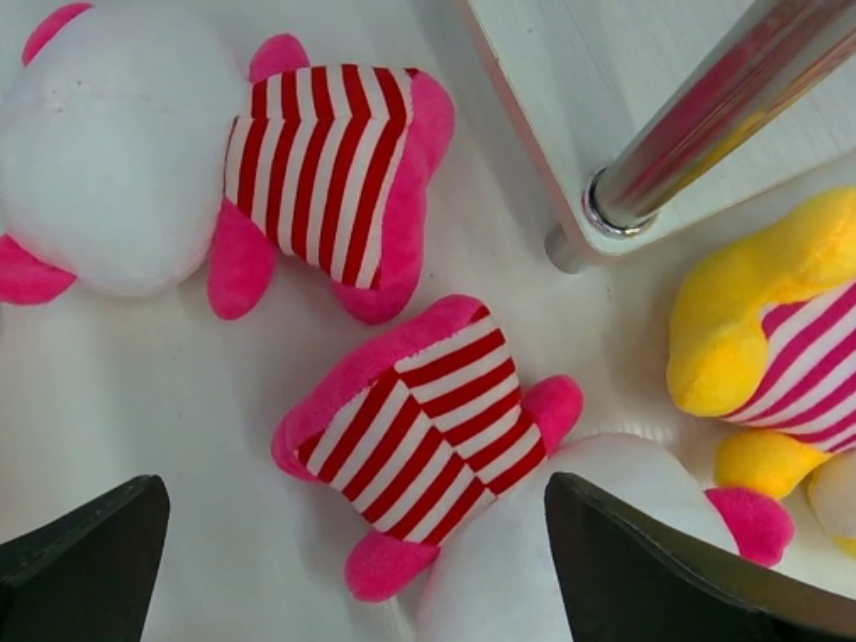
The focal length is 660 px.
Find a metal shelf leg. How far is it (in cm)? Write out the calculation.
Location: (697, 136)
Opposite edges: (699, 67), (754, 133)
Apparent size = √((754 − 699)² + (133 − 67)²) = 86 px
True size ≈ 2.3 cm
Distance = focal length × true size / apparent size = 660 × 2.3 / 86 = 17.7 cm
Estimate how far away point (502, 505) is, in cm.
24.1
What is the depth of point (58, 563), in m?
0.097
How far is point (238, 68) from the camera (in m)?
0.268
